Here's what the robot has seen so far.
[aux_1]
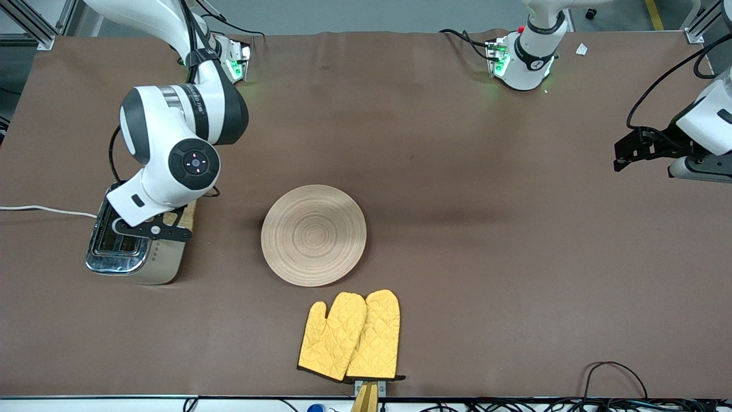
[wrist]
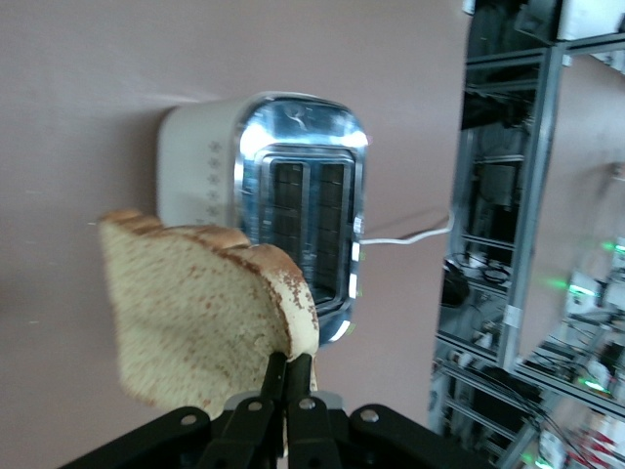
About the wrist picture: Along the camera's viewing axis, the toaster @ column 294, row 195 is 13.1 in out.
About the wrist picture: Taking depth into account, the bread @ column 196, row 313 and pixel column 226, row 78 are 14.2 in apart.
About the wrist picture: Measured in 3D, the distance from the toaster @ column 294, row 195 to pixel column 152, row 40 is 9.2 in.
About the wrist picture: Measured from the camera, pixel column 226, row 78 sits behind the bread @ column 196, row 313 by 10.9 in.
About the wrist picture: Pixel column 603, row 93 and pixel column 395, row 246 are 55.8 in apart.
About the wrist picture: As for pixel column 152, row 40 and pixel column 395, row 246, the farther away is pixel column 395, row 246.
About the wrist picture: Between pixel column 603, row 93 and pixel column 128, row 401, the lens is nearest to pixel column 128, row 401.
